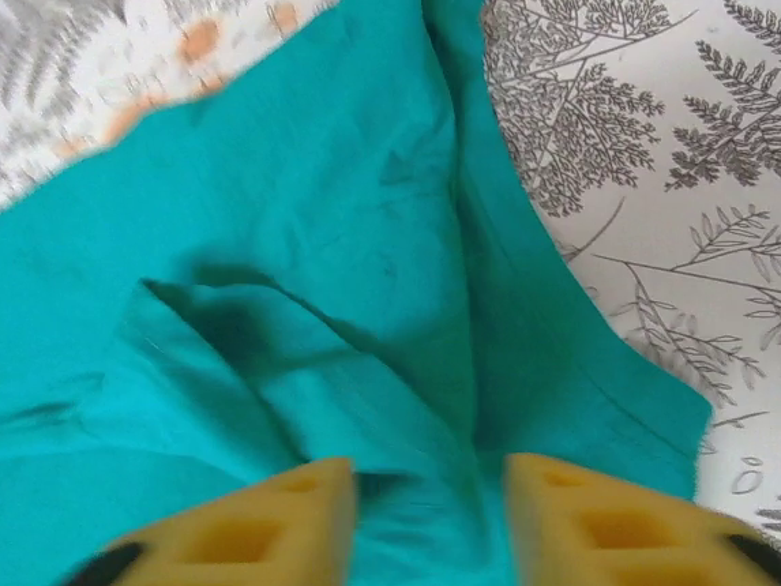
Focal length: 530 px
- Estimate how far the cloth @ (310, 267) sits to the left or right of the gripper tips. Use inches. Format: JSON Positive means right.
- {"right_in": -1.6}
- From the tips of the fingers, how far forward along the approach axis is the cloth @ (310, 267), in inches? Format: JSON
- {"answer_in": 4.1}
